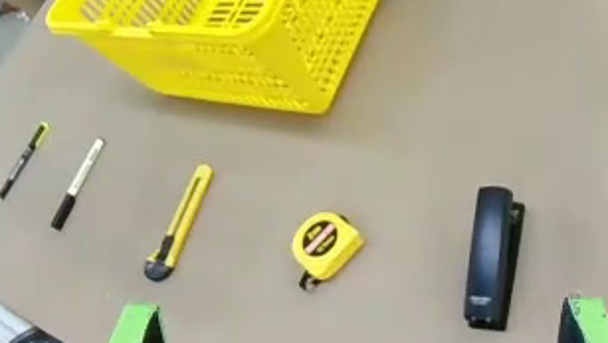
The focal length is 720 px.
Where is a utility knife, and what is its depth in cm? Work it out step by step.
Position in the image: (181, 221)
Opposite edges: (151, 280), (211, 171)
Size in pixels = sqrt((211 - 151)**2 + (280 - 171)**2) = 124 px
True size ~ 14.2 cm
Distance from the camera = focal length * true size / size in pixels = 720 * 14.2 / 124 = 82.5 cm
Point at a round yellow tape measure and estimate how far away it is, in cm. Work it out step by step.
Position in the image: (323, 244)
Opposite edges: (301, 267), (347, 220)
Size in pixels = sqrt((347 - 301)**2 + (267 - 220)**2) = 66 px
True size ~ 6.2 cm
Distance from the camera = focal length * true size / size in pixels = 720 * 6.2 / 66 = 67.6 cm
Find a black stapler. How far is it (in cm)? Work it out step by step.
Position in the image: (496, 258)
Opposite edges: (483, 327), (503, 186)
Size in pixels = sqrt((503 - 483)**2 + (327 - 186)**2) = 142 px
True size ~ 11.9 cm
Distance from the camera = focal length * true size / size in pixels = 720 * 11.9 / 142 = 60.3 cm
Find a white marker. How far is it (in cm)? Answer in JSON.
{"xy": [78, 183], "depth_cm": 89.9}
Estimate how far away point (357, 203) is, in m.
0.713
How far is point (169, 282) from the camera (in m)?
0.748
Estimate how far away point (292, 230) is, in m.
0.724
